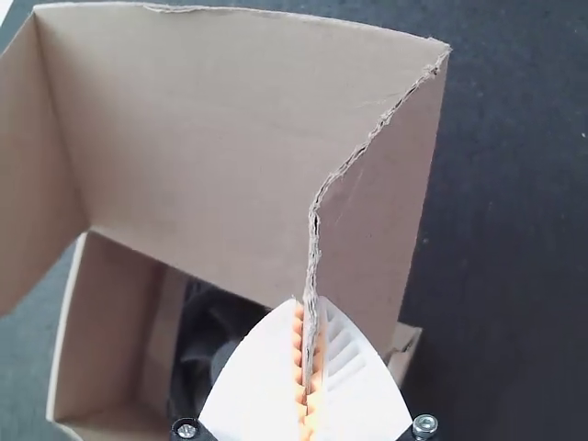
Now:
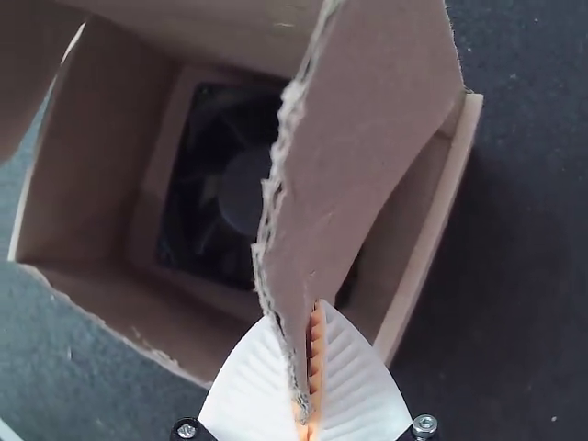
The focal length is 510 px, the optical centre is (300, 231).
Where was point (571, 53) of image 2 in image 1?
[523, 232]
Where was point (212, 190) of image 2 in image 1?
[206, 368]
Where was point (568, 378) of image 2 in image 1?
out of view
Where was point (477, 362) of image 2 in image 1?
out of view
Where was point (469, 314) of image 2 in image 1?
out of view
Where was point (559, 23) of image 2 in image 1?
[515, 201]
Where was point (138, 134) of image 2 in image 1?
[140, 309]
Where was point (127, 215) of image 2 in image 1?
[135, 371]
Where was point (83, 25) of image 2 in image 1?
[84, 232]
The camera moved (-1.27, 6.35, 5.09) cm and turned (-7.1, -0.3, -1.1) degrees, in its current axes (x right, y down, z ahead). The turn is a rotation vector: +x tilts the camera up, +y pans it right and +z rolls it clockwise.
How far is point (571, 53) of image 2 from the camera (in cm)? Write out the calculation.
Same point in image 1: (523, 232)
Lens distortion: too large to triangulate
Depth ~ 21.1 cm
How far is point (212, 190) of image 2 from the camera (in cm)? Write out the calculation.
Same point in image 1: (206, 368)
Lens distortion: too large to triangulate
Depth ~ 24.1 cm
